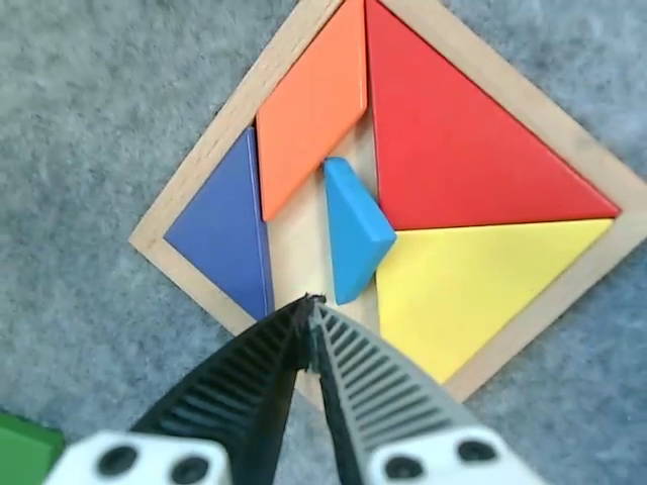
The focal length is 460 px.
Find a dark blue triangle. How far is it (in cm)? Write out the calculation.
Position in the image: (218, 232)
Edges: (165, 233), (263, 222)
Span in the image = sqrt((263 - 165)^2 + (233 - 222)^2) = 99 px
Physical span ≈ 3.5 cm
Distance from the camera = focal length * physical span / span in the image = 460 * 3.5 / 99 = 16.3 cm
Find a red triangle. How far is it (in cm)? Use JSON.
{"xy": [459, 164], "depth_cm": 13.5}
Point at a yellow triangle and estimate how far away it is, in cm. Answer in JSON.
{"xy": [452, 285], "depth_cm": 14.2}
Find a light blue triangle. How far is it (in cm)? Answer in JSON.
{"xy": [362, 236], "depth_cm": 13.2}
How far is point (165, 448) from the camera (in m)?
0.075
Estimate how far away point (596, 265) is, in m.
0.134
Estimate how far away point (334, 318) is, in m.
0.117
